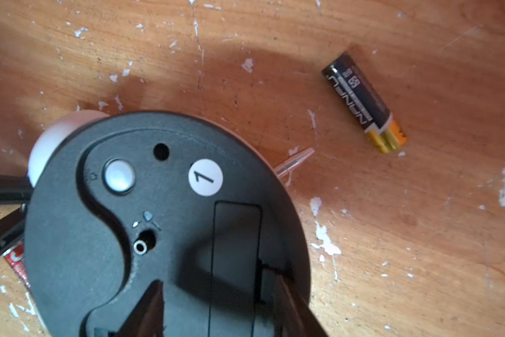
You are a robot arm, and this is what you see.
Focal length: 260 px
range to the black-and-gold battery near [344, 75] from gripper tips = 10.1cm
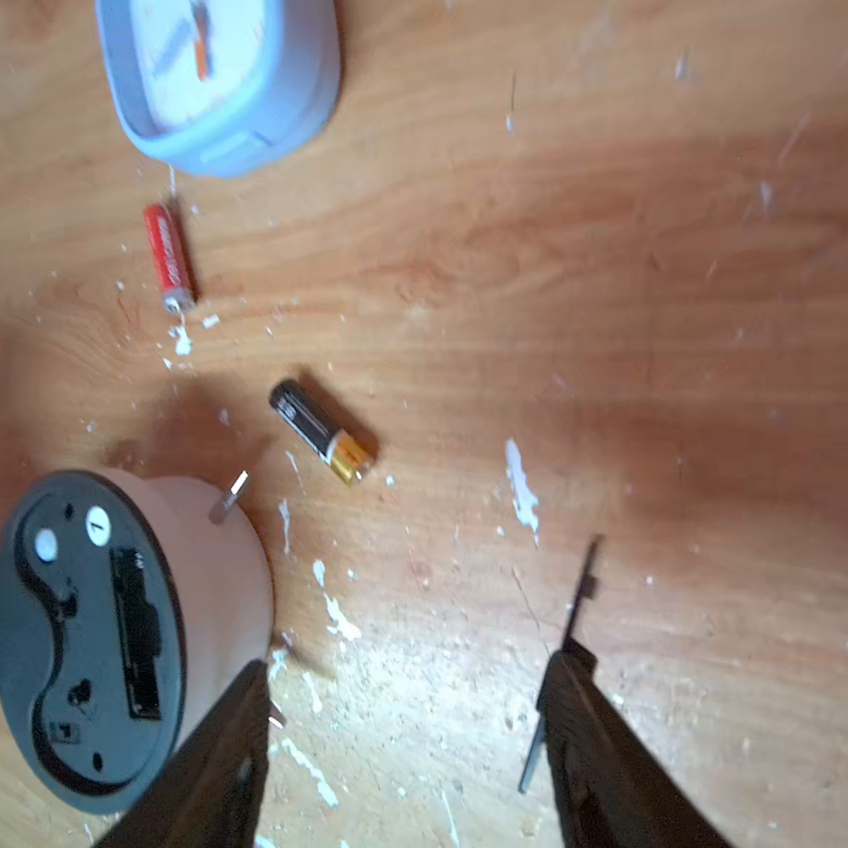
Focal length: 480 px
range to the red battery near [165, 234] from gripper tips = 21.5cm
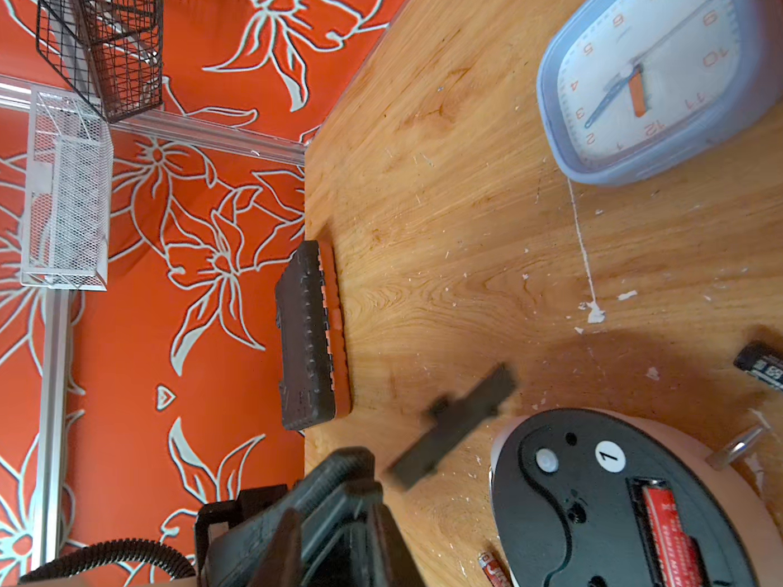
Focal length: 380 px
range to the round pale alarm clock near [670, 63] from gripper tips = 23.8cm
